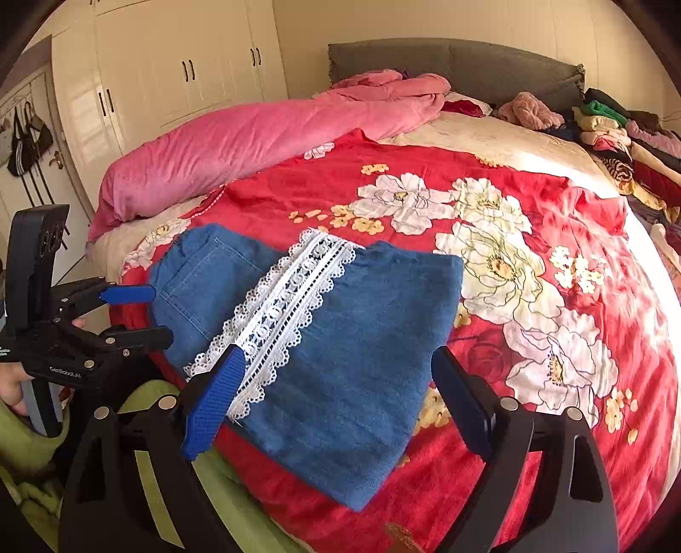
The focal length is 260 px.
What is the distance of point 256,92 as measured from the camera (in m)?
2.12

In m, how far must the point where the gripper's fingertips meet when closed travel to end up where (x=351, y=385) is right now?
0.07

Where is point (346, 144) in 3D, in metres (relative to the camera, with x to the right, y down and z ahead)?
(0.024, -0.369, 0.648)

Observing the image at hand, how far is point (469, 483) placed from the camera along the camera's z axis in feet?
0.40

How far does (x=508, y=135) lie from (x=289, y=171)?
100.7 centimetres

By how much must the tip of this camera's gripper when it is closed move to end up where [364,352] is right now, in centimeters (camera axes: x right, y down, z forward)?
(2.0, 2.0, 6.9)

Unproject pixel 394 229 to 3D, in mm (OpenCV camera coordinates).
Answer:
(73, -65, 328)

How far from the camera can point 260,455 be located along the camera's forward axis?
16.7cm

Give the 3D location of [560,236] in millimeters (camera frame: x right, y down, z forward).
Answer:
(351, -68, 295)

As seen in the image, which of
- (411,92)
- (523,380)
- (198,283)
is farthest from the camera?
(411,92)

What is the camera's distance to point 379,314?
8.62 inches

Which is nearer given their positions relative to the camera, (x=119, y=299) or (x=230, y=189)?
(x=119, y=299)

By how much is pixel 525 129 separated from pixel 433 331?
5.105ft

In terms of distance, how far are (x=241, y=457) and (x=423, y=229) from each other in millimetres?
321

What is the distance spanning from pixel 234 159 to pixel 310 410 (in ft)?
1.92

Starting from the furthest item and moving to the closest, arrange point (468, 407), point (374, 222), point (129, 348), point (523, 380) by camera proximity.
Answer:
point (374, 222), point (523, 380), point (129, 348), point (468, 407)

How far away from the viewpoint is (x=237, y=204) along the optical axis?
48.0 centimetres

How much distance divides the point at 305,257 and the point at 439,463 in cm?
21.8

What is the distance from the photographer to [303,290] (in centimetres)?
23.9

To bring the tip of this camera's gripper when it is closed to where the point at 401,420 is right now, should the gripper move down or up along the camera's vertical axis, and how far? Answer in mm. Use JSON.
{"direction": "down", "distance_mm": 62}

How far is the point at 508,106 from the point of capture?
3.727ft

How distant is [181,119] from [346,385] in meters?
2.48

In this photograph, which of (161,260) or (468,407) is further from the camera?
(161,260)

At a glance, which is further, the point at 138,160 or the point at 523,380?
the point at 138,160

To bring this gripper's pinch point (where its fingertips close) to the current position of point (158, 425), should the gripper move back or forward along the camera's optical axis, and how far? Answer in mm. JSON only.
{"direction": "back", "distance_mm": 70}

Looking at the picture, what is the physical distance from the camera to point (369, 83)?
3.433 ft

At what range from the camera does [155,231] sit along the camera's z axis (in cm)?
41.8
